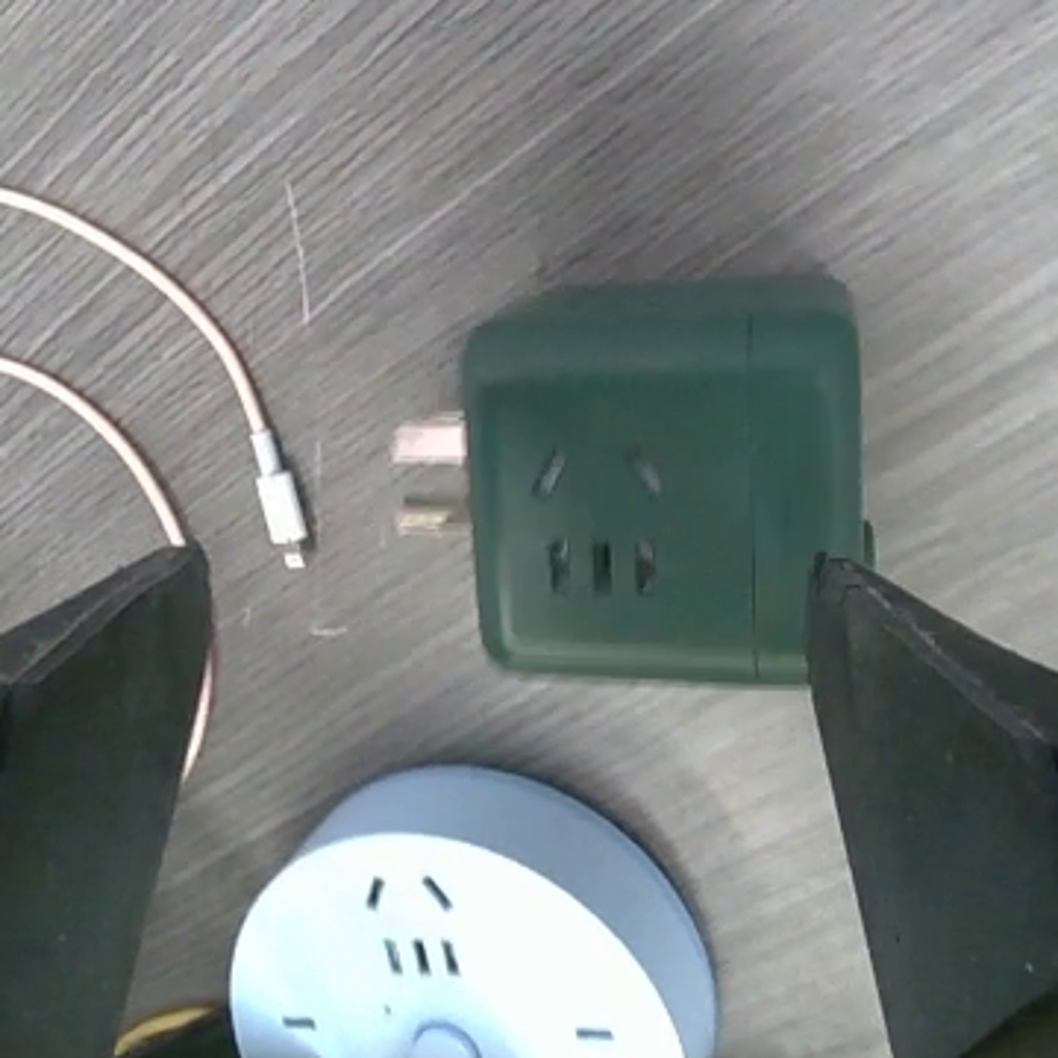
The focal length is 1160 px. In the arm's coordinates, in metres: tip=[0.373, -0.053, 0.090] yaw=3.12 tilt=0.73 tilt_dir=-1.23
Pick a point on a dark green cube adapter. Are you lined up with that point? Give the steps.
Dark green cube adapter: at (665, 477)
Going straight down, the gripper lands at: (548, 536)
Offset right in the picture ~ 0.018 m
Offset up in the picture ~ 0.010 m
Picture right, in the arm's axes = (cos(yaw), sin(yaw)) = (cos(3.12), sin(3.12)) = (-1.000, 0.022)
Picture up, in the arm's axes = (-sin(yaw), cos(yaw)) = (-0.022, -1.000)
Move = offset right * picture right + offset up * picture up = 0.018 * (-1.000, 0.022) + 0.010 * (-0.022, -1.000) = (-0.018, -0.010) m
Target = tip + move = (0.373, -0.053) + (-0.018, -0.010) = (0.355, -0.063) m
Distance to move = sqrt((-0.018)**2 + (-0.010)**2) = 0.021 m
Lined up (within 0.02 m)? 0.021 >= 0.02, so no
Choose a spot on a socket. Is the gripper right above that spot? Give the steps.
Socket: at (462, 956)
Going straight down, the gripper lands at: (548, 536)
Offset right in the picture ~ -0.024 m
Offset up in the picture ~ -0.096 m
Picture right, in the arm's axes = (cos(yaw), sin(yaw)) = (cos(3.12), sin(3.12)) = (-1.000, 0.022)
Picture up, in the arm's axes = (-sin(yaw), cos(yaw)) = (-0.022, -1.000)
Move = offset right * picture right + offset up * picture up = -0.024 * (-1.000, 0.022) + (-0.096) * (-0.022, -1.000) = (0.026, 0.095) m
Target = tip + move = (0.373, -0.053) + (0.026, 0.095) = (0.399, 0.042) m
Distance to move = sqrt(0.026**2 + 0.095**2) = 0.098 m
Lined up (within 0.02 m)? 0.098 >= 0.02, so no
